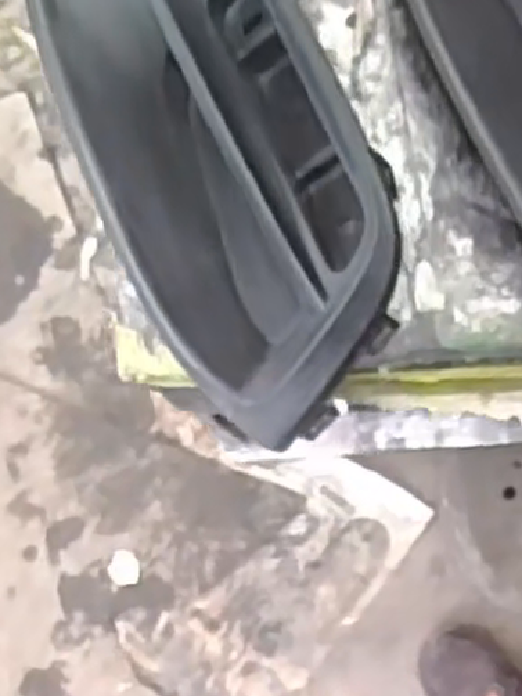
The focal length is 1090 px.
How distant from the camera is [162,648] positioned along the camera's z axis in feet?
4.45

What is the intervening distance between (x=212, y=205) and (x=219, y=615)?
0.85 m

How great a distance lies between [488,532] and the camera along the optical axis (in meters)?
1.15

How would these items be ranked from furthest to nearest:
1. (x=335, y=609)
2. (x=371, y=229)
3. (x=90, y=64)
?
(x=335, y=609) → (x=90, y=64) → (x=371, y=229)

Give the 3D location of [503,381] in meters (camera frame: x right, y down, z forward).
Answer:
(0.131, 0.018, 0.590)

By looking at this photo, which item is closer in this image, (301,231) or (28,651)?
(301,231)

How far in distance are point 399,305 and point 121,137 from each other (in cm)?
16.2

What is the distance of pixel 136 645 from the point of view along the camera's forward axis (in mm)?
1362

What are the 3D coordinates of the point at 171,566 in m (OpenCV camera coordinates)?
(-0.113, 0.275, 1.352)

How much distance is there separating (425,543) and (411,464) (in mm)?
95

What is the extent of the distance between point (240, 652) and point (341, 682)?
0.433 feet

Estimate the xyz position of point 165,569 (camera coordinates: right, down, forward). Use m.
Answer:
(-0.120, 0.279, 1.353)

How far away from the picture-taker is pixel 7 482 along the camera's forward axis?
55.11 inches

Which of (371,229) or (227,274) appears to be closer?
(371,229)

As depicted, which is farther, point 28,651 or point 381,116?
point 28,651

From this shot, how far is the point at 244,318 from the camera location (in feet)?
1.83

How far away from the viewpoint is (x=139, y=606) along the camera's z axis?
4.467 ft

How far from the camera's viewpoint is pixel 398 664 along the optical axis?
127.4cm

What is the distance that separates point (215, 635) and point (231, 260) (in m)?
0.86

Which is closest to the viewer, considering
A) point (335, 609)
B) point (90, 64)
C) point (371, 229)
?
point (371, 229)

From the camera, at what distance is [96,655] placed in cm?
136.8

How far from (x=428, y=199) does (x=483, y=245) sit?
1.48 inches

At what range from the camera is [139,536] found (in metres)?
1.37
